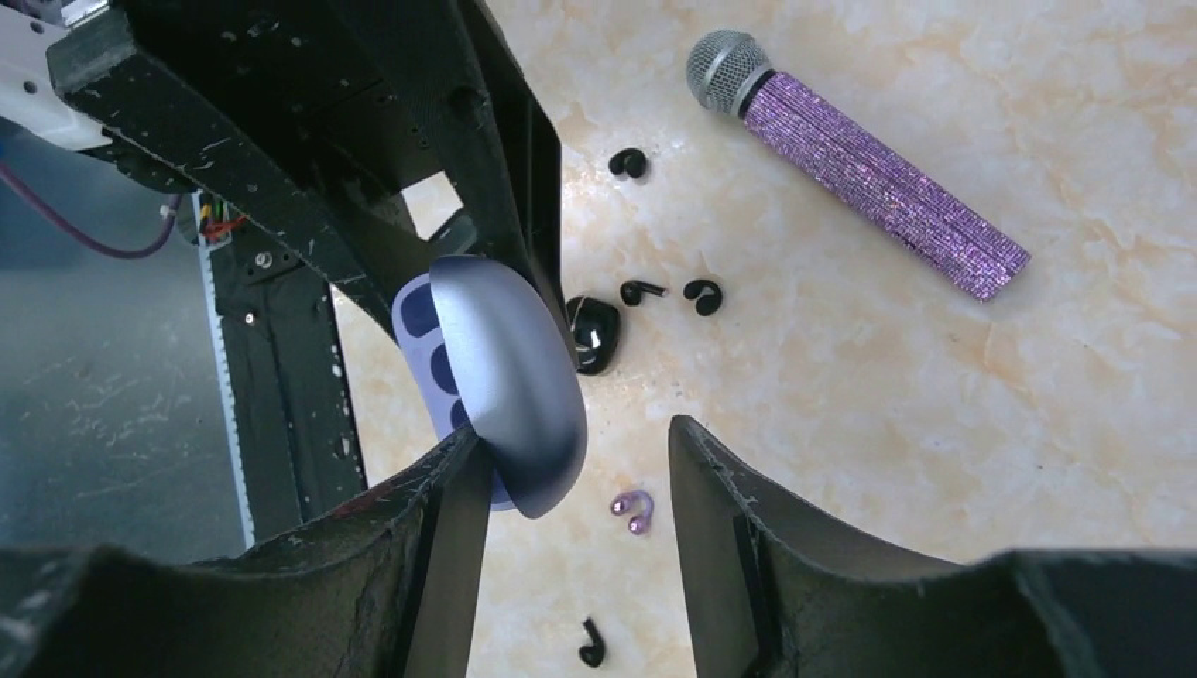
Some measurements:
[INFO] the purple glitter microphone camera depth (inches): 14.1
[INFO] the lilac earbud camera depth (inches): 16.7
[INFO] the lid camera depth (inches): 5.0
